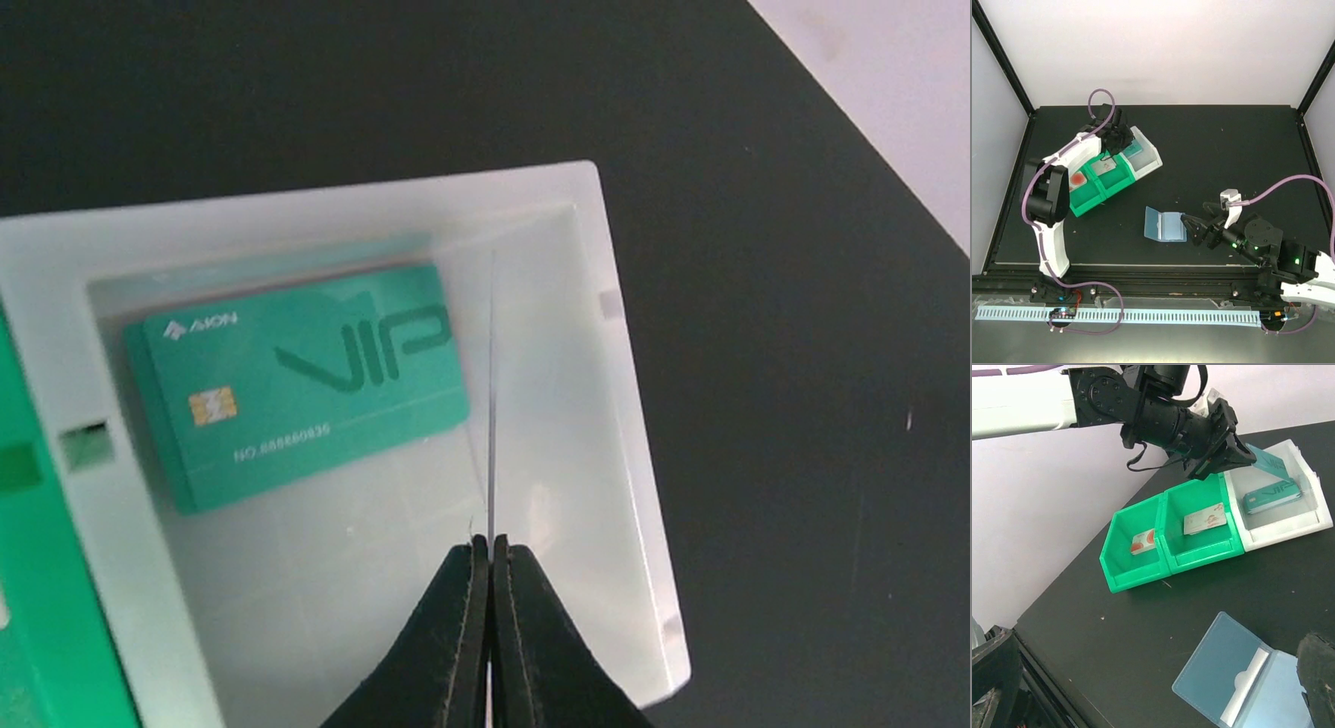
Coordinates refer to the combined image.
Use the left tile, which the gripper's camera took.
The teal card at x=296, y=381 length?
9.0cm
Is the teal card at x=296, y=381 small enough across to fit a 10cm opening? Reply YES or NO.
YES
